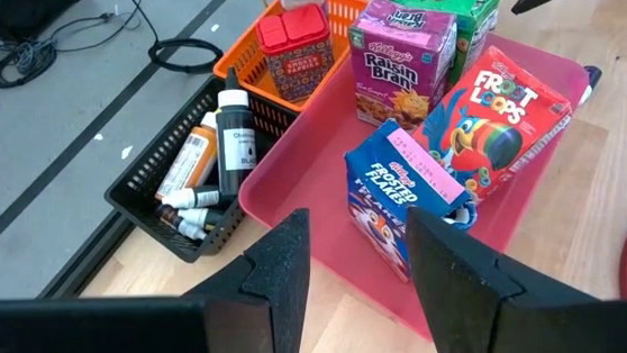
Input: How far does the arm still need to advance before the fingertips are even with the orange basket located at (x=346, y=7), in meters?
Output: About 0.326m along the axis.
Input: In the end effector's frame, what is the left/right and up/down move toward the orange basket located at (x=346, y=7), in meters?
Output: Go 0.015m to the right and 0.073m up.
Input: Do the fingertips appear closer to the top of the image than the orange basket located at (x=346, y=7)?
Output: No.
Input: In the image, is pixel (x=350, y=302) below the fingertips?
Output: Yes.
